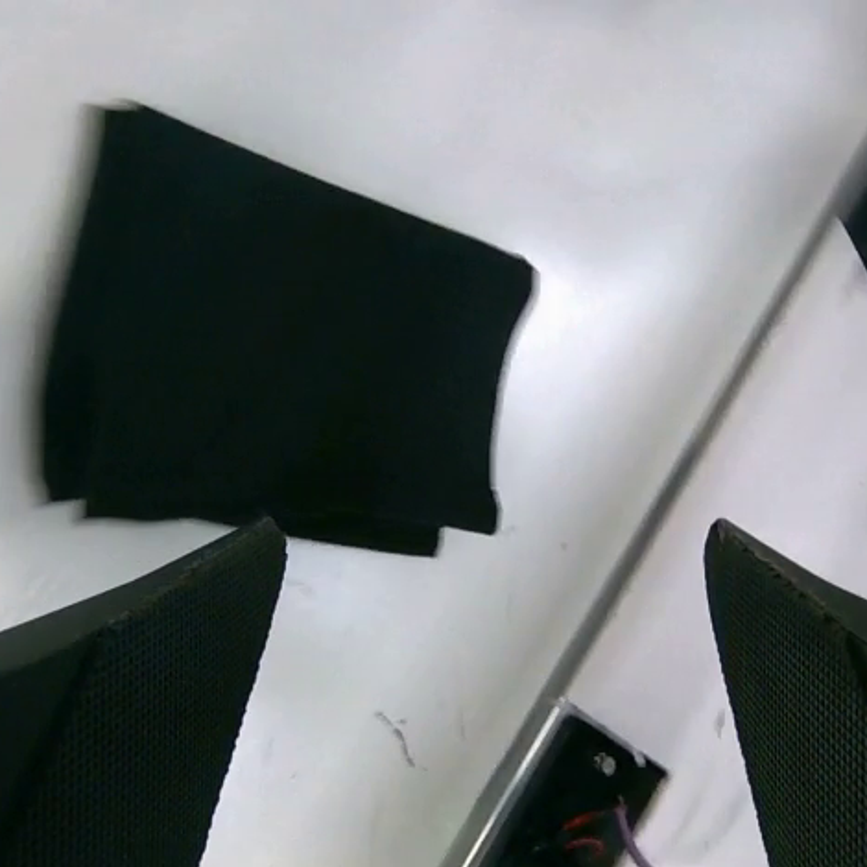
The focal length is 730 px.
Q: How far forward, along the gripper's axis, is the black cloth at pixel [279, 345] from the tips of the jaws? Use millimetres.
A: approx. 157 millimetres
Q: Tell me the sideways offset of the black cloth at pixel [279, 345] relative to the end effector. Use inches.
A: 4.0 inches to the left
